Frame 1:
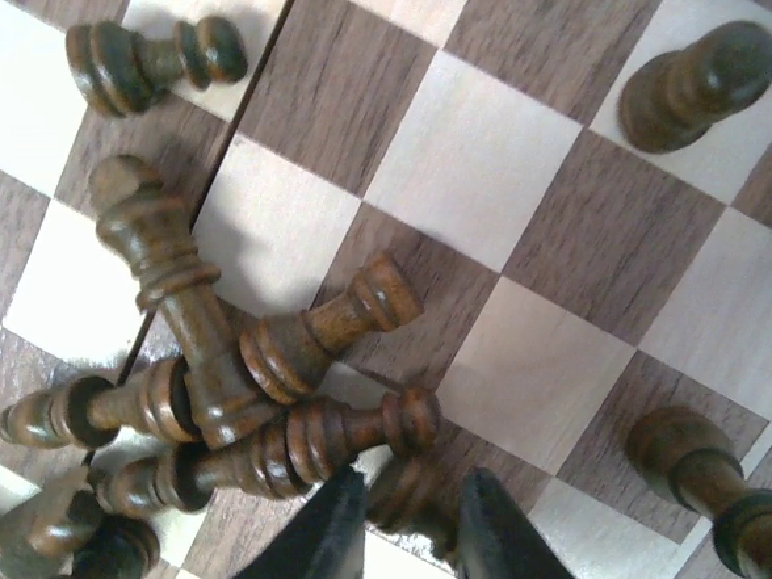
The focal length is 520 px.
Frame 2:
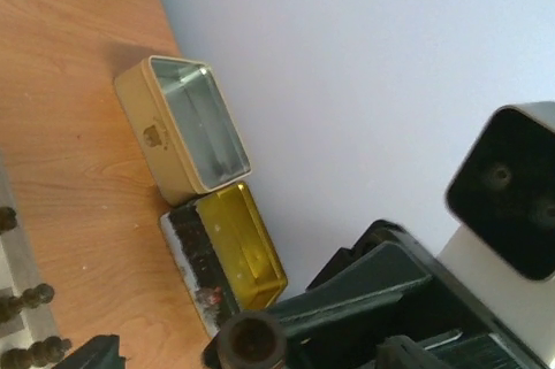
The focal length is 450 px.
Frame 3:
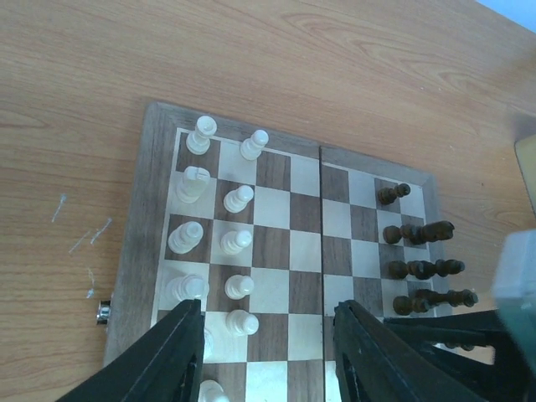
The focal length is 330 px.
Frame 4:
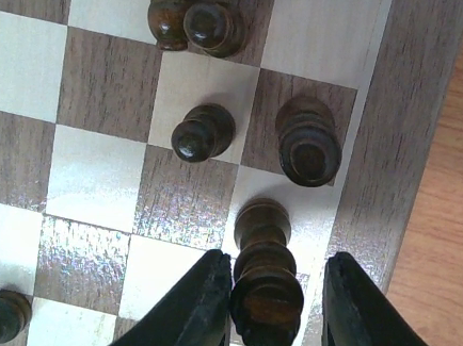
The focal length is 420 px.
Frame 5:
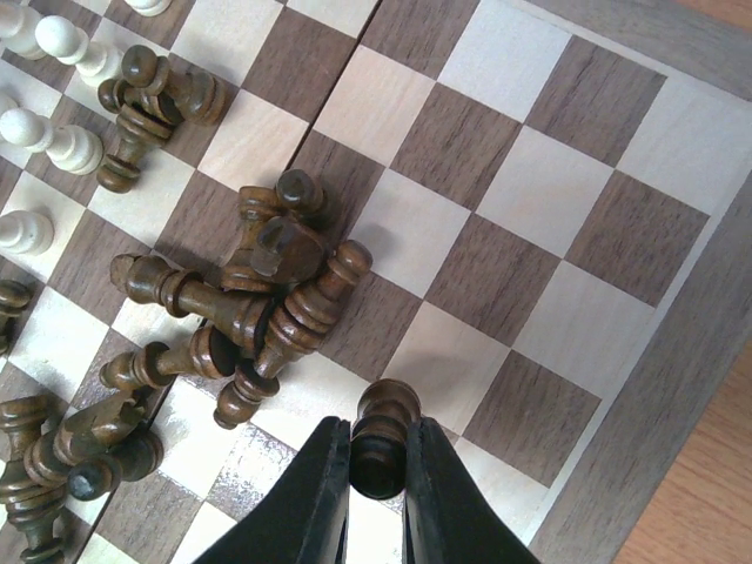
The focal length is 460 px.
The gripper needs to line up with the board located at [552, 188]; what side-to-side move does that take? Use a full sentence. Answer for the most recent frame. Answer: In the left-right direction, the board located at [552, 188] is displaced from the claw by 2.0 in right.
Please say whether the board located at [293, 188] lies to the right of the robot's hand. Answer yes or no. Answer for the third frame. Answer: Yes
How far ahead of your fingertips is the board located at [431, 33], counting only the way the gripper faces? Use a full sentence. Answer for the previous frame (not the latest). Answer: The forward offset of the board located at [431, 33] from the gripper's fingertips along the tool axis is 2.0 in.
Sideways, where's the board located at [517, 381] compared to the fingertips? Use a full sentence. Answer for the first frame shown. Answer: I need to move sideways to line up with the board located at [517, 381], and the move is 0.8 in right.
